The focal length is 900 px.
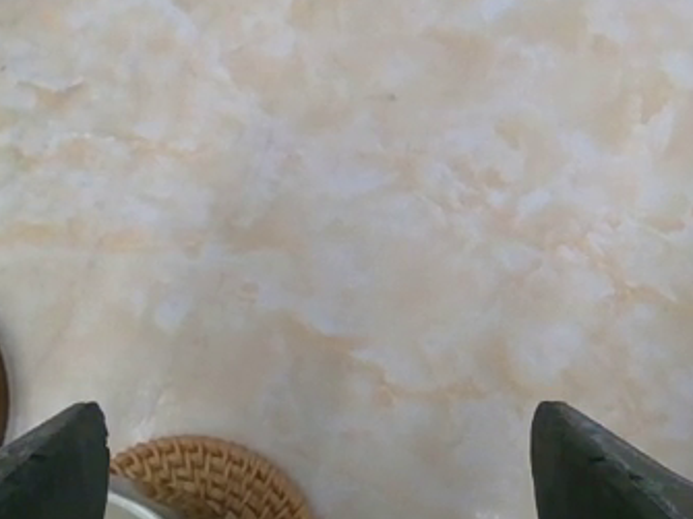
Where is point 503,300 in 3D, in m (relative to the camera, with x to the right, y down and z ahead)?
(0.058, 0.016, 0.331)

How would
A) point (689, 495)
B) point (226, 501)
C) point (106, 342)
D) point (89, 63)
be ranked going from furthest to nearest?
point (89, 63)
point (106, 342)
point (226, 501)
point (689, 495)

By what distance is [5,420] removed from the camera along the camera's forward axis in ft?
1.067

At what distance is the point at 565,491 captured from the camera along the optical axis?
12.8 centimetres

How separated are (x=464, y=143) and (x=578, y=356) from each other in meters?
0.091

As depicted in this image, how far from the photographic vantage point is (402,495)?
1.034 ft

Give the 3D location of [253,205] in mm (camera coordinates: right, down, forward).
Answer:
(-36, -20, 344)

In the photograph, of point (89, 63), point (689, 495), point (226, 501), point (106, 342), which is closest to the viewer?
point (689, 495)

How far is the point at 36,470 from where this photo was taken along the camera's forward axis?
4.41 inches

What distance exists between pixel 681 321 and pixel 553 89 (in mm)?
101

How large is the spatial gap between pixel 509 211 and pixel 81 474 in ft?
0.777

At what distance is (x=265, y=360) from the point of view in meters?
0.329

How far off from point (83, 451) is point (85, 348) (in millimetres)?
209

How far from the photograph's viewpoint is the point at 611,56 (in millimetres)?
353

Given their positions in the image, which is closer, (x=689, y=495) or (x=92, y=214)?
(x=689, y=495)

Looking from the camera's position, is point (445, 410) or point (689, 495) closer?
point (689, 495)

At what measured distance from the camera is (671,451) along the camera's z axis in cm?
31.5

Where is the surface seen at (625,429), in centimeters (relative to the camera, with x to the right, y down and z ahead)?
(10.0, 6.1, 31.8)

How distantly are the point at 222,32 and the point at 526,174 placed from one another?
13.3 cm

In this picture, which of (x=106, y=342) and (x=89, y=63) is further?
(x=89, y=63)

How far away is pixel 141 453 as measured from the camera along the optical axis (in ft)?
1.051

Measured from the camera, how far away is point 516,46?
0.356 metres

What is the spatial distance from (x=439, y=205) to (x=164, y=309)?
0.363 feet
